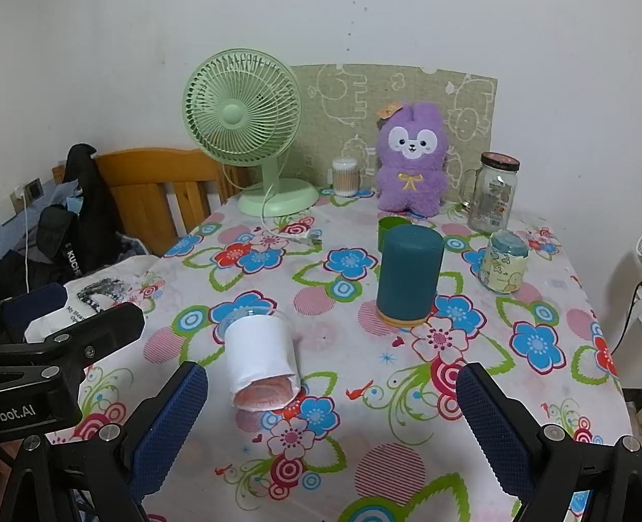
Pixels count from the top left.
i need the depth for the point at x=435, y=109
A. 53.9 cm
B. 78.2 cm
A. 53.9 cm
In this image, is the point at x=470, y=348 over 80 cm away from the camera?
A. No
B. Yes
A. No
Between the point at x=359, y=299 and the point at x=233, y=363, which is nearer the lens?
A. the point at x=233, y=363
B. the point at x=359, y=299
A. the point at x=233, y=363
Now find how far the point at x=254, y=513 is from the point at x=437, y=128.
A. 91.2 cm
B. 63.1 cm
B. 63.1 cm
For this image, determine the depth of the point at x=254, y=513.
A. 8.7 cm
B. 18.5 cm
C. 4.0 cm
D. 1.9 cm
B. 18.5 cm
Tell me if the point at x=437, y=128 is nearer to the camera than 30 cm.
A. No
B. Yes
A. No
Please report the distance between the lens and the point at x=496, y=460.
A. 15.3 cm
B. 7.1 cm
C. 32.9 cm
B. 7.1 cm
